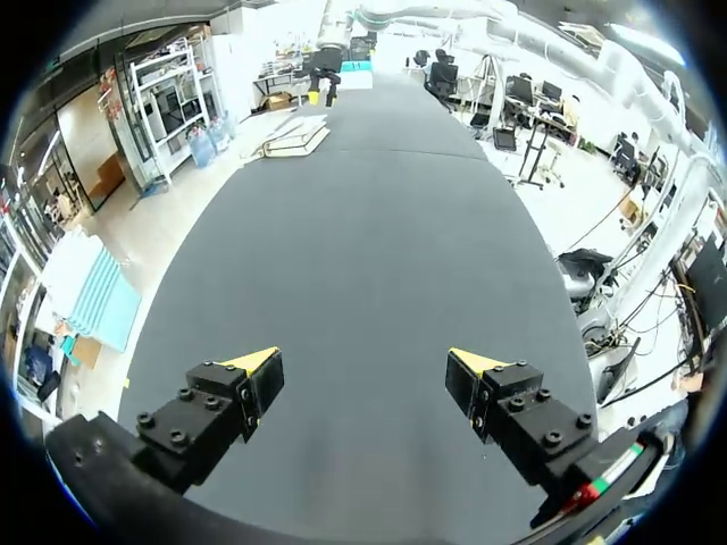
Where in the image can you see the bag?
[293,139]

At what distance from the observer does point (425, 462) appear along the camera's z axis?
176 millimetres

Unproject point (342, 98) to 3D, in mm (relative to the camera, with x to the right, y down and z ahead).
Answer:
(-113, -931, 1055)

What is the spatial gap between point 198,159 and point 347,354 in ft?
11.273

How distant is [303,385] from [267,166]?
1.753 feet

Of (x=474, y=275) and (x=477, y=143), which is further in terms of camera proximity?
(x=477, y=143)

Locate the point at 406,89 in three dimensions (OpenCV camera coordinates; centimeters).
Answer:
(28.5, -121.1, 125.5)

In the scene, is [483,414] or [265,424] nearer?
[483,414]

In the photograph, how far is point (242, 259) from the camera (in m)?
0.349

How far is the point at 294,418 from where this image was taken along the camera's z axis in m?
0.210

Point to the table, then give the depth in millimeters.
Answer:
(375, 251), 349 millimeters

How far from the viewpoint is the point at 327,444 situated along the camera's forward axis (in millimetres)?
193

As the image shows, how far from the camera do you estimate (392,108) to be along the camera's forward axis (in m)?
0.872

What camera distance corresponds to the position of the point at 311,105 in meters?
0.979

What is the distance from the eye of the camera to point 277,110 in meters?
4.002

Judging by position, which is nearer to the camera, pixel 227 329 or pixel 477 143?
pixel 227 329

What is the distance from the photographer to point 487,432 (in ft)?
0.209

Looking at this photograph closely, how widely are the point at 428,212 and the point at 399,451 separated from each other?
1.187ft

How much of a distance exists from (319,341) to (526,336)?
0.865 ft
